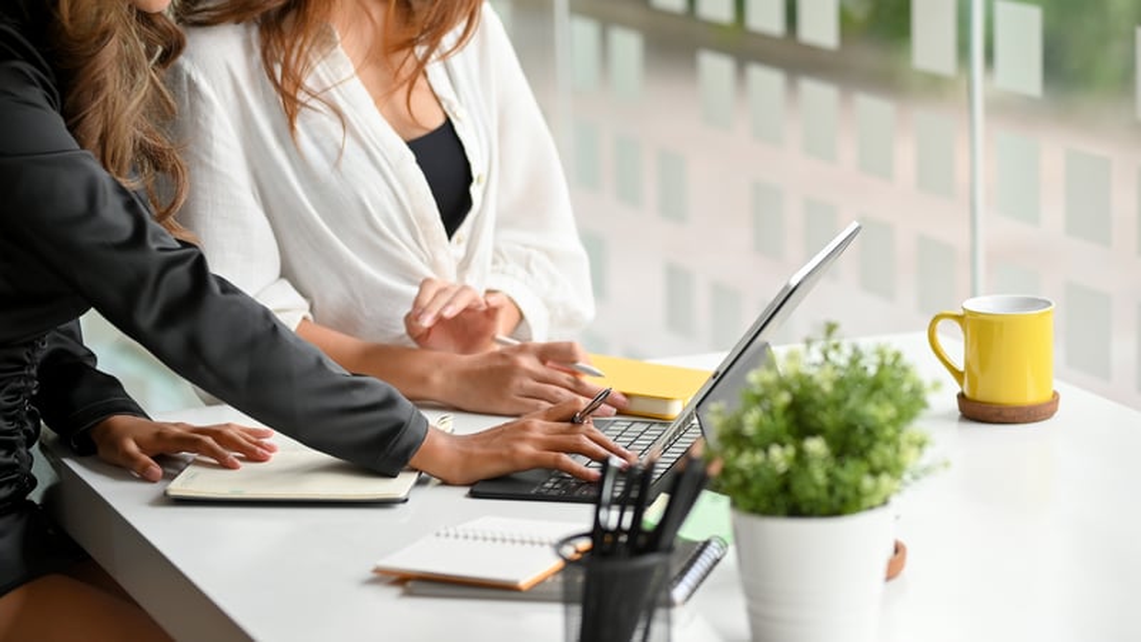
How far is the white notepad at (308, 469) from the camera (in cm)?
280.1
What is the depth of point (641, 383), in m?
3.041
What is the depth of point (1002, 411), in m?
2.942
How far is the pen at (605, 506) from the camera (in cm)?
238.7
